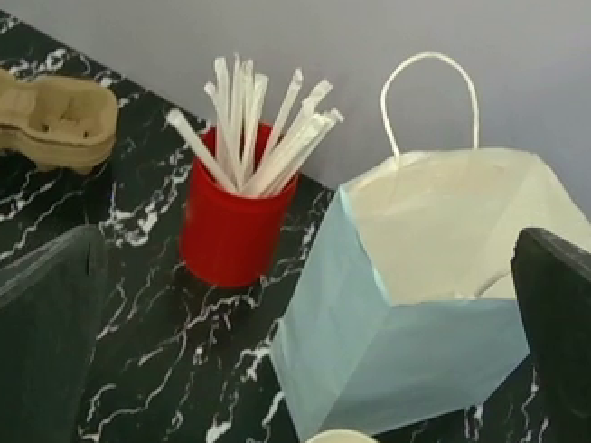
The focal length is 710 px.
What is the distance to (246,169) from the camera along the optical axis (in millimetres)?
723

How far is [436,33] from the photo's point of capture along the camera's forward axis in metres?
0.691

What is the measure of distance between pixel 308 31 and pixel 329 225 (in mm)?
287

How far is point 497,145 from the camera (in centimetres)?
74.9

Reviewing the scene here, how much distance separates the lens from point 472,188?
0.636m

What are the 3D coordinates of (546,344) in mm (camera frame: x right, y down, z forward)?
(46, 22, 130)

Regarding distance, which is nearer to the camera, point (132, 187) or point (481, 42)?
point (481, 42)

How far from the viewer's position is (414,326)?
52.1cm

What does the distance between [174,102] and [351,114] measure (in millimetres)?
261

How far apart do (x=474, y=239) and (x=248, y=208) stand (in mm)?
220

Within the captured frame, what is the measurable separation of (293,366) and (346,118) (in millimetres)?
299

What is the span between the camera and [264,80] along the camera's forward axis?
0.716 meters

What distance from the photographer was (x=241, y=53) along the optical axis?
0.826 m

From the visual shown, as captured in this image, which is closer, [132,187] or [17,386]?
[17,386]

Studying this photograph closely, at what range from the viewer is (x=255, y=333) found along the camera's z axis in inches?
29.93

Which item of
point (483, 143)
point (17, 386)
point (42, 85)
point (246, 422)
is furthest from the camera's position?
point (42, 85)

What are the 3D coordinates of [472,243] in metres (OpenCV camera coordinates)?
(0.172, 0.020, 0.688)

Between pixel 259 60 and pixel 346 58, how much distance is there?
115 millimetres

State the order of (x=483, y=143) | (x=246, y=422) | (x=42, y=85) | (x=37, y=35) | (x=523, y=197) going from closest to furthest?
(x=523, y=197) < (x=246, y=422) < (x=483, y=143) < (x=42, y=85) < (x=37, y=35)

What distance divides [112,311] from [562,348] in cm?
66.3

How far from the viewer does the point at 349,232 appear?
1.749 ft

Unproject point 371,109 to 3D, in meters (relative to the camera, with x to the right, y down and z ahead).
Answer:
(0.086, -0.128, 0.794)

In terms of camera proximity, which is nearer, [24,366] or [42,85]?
[24,366]
